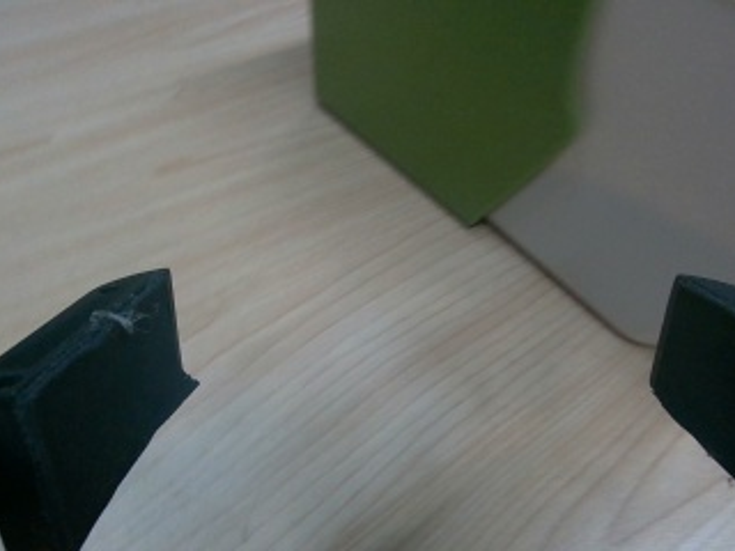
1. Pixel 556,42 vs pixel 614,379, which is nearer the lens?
Pixel 556,42.
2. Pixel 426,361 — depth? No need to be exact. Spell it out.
Seven inches.
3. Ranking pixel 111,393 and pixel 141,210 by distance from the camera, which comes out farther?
Pixel 141,210.
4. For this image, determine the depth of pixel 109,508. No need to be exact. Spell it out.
Six inches.
